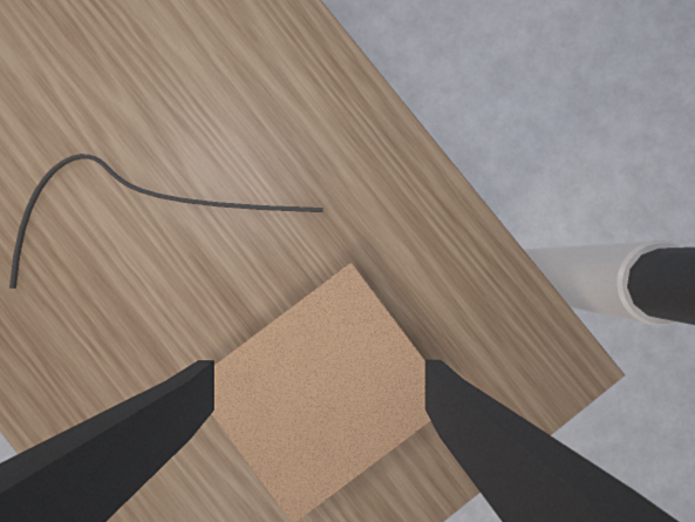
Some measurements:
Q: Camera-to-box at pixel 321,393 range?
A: 32 cm.
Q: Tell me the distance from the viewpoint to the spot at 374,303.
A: 32 cm.
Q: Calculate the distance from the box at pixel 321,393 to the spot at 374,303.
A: 11 cm.
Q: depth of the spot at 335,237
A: 35 cm.
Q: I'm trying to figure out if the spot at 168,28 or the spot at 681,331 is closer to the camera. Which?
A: The spot at 168,28.
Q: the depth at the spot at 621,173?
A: 101 cm.
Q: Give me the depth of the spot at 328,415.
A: 32 cm.
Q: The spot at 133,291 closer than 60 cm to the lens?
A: Yes.
